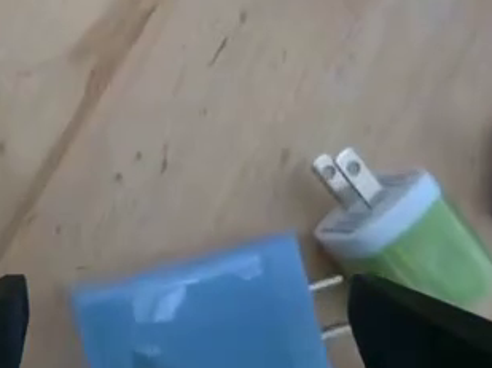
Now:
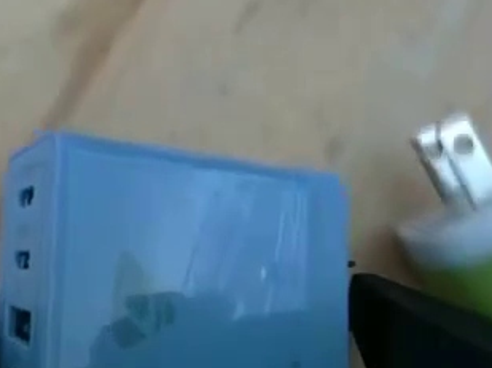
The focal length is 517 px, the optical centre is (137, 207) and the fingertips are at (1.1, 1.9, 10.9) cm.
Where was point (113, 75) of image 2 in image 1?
[117, 95]
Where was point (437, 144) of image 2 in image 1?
[330, 168]
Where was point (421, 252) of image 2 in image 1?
[333, 246]
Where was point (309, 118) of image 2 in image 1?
[267, 132]
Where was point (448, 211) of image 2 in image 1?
[348, 213]
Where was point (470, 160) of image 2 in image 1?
[358, 177]
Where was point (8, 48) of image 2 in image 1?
[30, 69]
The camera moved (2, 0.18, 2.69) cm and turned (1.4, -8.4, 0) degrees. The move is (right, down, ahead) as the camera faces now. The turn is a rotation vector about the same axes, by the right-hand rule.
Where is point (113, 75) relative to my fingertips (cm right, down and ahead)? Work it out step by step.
Match in image 1: (117, 95)
Lens distortion: small
With the camera's turn undone = (117, 95) rotated by (-1.4, 8.4, 0) degrees = (193, 108)
Shift in x = 193 - 113 = 80 px
Pixels from centre = 193 - 137 = 56 px
Depth = (focal length * move right - pixels from centre * move ahead) / shift = (517 * 2 - 56 * 2.69) / 80 = (1034 - 150.64) / 80 = 883.36 / 80 = 11.0 cm
Right of the camera = (x - centre x) * depth / focal length = (113 - 137) * 11.0 / 517 = -0.5 cm
Down from the camera = (y - centre y) * depth / focal length = (75 - 207) * 11.0 / 517 = -2.8 cm
From the fingertips = (right, down, depth) - fingertips = (-0.5, -2.8, 11.0) - (1.1, 1.9, 10.9) = (-1.6, -4.7, 0.1) cm
Between the fingers? no
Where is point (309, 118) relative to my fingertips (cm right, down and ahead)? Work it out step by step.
Match in image 1: (267, 132)
Lens distortion: small
With the camera's turn undone = (267, 132) rotated by (-1.4, 8.4, 0) degrees = (351, 141)
Shift in x = 351 - 309 = 42 px
Pixels from centre = 351 - 137 = 214 px
Depth = (focal length * move right - pixels from centre * move ahead) / shift = (517 * 2 - 214 * 2.69) / 42 = (1034 - 575.66) / 42 = 458.34 / 42 = 10.9 cm
Right of the camera = (x - centre x) * depth / focal length = (309 - 137) * 10.9 / 517 = 3.6 cm
Down from the camera = (y - centre y) * depth / focal length = (118 - 207) * 10.9 / 517 = -1.9 cm
From the fingertips = (right, down, depth) - fingertips = (3.6, -1.9, 10.9) - (1.1, 1.9, 10.9) = (2.5, -3.8, 0.0) cm
Between the fingers? no
